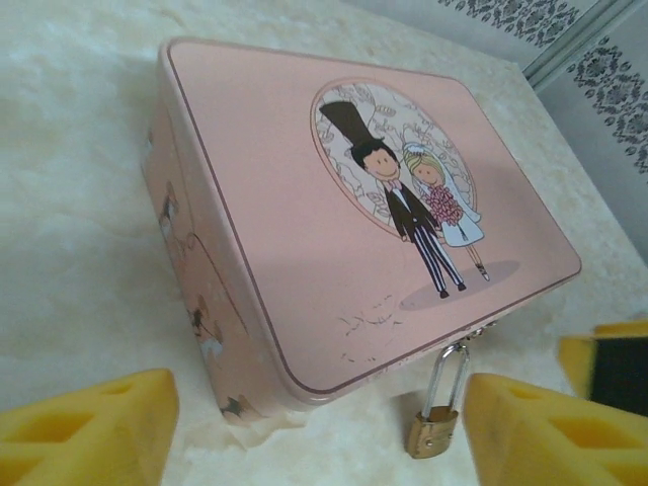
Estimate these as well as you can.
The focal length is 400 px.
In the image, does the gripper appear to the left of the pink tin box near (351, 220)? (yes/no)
Yes.

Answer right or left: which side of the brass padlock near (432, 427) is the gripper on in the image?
Left.

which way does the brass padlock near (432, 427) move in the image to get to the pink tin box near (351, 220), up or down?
Up.

